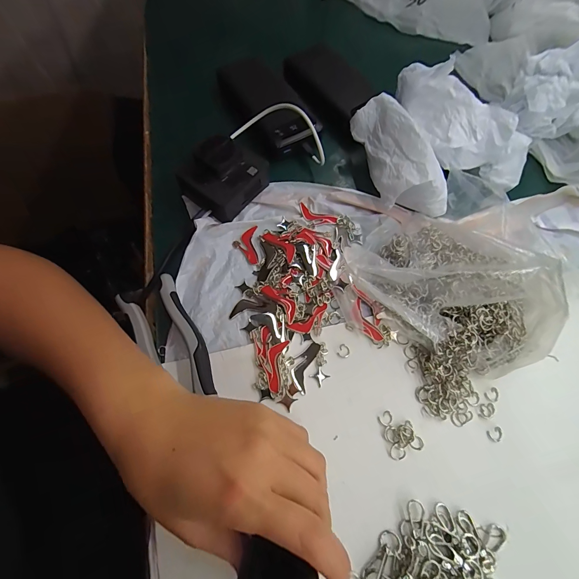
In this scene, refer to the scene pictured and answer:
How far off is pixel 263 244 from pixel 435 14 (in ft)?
1.52

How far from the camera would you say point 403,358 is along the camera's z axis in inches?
11.79

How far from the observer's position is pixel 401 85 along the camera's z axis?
1.250 feet

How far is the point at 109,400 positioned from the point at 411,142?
0.35 metres

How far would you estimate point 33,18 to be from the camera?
759mm

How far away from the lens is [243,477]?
6.19 inches

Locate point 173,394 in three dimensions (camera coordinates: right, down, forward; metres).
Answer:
(-0.073, 0.067, 0.199)

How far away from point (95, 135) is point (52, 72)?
375 millimetres

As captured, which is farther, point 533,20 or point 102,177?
point 102,177

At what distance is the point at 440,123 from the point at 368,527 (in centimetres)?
40.2

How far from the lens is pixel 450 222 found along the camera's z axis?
1.165 ft

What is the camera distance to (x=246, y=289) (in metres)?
0.32

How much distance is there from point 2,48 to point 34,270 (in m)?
0.99

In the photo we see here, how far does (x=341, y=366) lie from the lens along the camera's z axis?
0.29 m

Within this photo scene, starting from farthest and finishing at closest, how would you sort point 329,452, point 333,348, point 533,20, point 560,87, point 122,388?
point 533,20 > point 560,87 > point 333,348 > point 329,452 > point 122,388

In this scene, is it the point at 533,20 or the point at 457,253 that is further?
the point at 533,20

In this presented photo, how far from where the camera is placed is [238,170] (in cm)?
33.7

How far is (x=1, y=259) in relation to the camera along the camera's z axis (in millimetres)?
252

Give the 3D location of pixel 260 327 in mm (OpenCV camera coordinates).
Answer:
(-28, 37, 302)

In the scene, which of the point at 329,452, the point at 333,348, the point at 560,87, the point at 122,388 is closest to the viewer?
the point at 122,388

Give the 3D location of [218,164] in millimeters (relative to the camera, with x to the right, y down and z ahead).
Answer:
(-73, -128, 324)

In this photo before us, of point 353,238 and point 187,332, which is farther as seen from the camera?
point 353,238

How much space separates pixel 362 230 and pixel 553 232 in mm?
224
